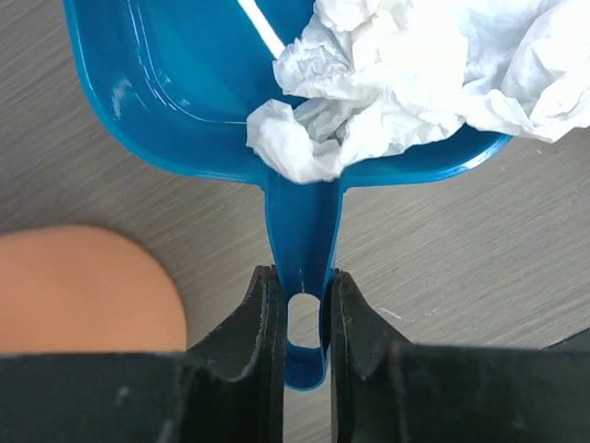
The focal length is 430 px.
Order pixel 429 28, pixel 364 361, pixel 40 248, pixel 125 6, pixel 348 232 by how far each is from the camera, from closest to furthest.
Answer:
pixel 364 361 → pixel 429 28 → pixel 125 6 → pixel 40 248 → pixel 348 232

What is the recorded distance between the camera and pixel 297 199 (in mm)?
119

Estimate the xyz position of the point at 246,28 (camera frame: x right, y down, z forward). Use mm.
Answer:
(-13, -54, 121)

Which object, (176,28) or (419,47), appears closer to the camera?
(419,47)

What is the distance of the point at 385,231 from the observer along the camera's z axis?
402mm

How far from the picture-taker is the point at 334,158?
104 millimetres

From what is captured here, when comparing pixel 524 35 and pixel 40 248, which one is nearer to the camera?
pixel 524 35

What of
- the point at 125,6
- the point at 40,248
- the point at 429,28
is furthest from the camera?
the point at 40,248

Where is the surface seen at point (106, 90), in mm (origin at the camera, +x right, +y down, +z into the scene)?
(-48, -33, 112)

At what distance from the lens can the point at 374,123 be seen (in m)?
0.100

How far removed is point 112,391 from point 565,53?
95 millimetres

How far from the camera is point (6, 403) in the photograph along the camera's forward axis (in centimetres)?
3.3

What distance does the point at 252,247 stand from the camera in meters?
0.420

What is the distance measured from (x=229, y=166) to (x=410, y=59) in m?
0.053

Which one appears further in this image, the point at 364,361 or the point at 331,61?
the point at 331,61

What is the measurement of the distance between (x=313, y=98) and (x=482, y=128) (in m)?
0.042

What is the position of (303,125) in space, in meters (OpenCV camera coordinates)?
(0.002, -0.025, 0.111)

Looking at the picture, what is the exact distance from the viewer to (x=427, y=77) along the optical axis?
0.092 m

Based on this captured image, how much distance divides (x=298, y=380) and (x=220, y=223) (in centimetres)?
29.7

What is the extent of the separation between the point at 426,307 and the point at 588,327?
0.506 ft

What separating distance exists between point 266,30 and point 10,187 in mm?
423

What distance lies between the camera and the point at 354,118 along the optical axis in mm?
100

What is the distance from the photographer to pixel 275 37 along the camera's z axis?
0.121 metres
